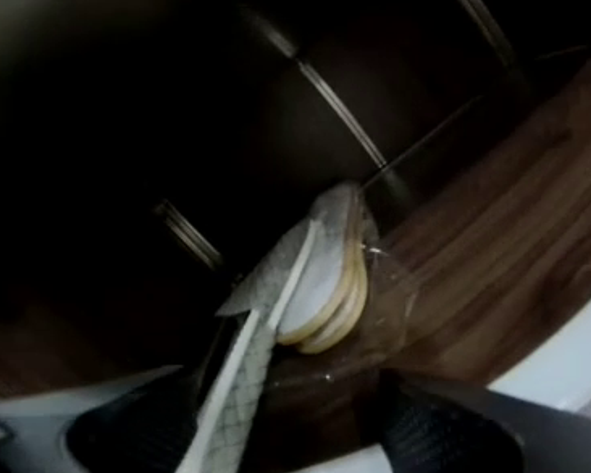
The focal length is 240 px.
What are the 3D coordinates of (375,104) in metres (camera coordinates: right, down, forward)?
(0.127, -0.210, 0.355)

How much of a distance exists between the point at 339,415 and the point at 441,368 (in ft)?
0.182

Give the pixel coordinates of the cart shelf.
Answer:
[541,210]

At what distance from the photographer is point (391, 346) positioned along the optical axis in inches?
4.64

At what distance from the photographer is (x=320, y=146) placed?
1.277ft

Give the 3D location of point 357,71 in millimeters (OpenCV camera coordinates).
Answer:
(99, -259, 342)

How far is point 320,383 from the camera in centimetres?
13.1

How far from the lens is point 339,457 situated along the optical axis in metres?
0.085

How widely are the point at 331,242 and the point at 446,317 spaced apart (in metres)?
0.084

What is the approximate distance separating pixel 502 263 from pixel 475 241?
1.00 inches

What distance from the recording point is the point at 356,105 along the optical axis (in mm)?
361

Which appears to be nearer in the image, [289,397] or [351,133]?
[289,397]

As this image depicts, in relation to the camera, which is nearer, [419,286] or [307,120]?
[419,286]

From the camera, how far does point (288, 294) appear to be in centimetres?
14.8

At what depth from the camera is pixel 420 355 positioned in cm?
10.1

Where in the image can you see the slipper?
[247,380]

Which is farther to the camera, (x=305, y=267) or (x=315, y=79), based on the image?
(x=315, y=79)

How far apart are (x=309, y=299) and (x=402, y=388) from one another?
10.3 cm

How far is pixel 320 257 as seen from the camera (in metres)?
0.158
